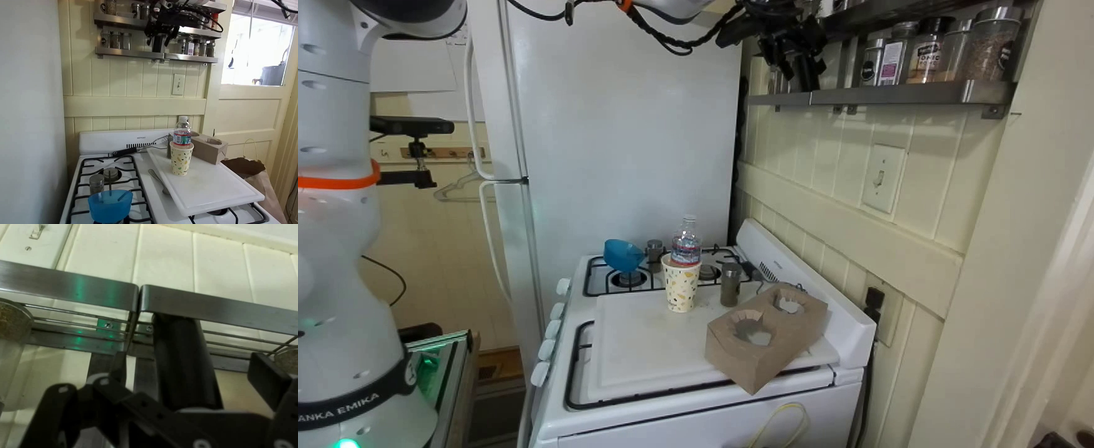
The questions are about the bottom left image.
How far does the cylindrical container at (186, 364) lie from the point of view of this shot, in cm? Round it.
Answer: 14 cm
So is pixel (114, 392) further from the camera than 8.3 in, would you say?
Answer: no
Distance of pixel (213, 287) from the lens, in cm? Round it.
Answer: 31 cm
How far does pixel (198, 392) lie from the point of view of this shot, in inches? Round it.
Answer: 5 in
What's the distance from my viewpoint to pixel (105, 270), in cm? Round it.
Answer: 28 cm
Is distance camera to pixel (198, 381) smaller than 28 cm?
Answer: yes
